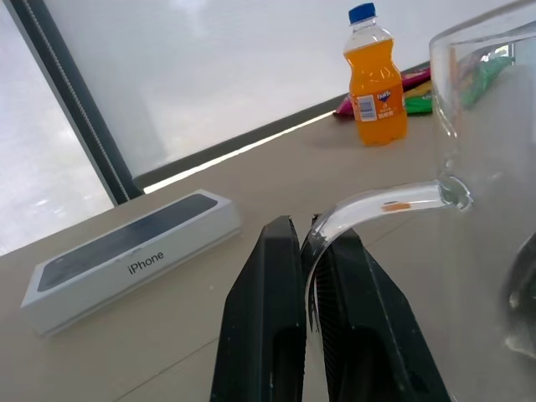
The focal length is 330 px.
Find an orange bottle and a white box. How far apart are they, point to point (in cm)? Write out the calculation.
Orange bottle: at (377, 92), depth ≈ 37.8 cm
White box: at (73, 284), depth ≈ 24.7 cm
Offset in the image plane ≈ 32.9 cm
Depth offset = 37.8 − 24.7 = 13.1 cm
Total distance = √(offset in the image plane² + depth offset²) = √(32.9² + 13.1²) = 35.4 cm
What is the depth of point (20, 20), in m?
0.567
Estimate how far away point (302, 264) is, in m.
0.077
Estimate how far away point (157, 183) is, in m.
0.699
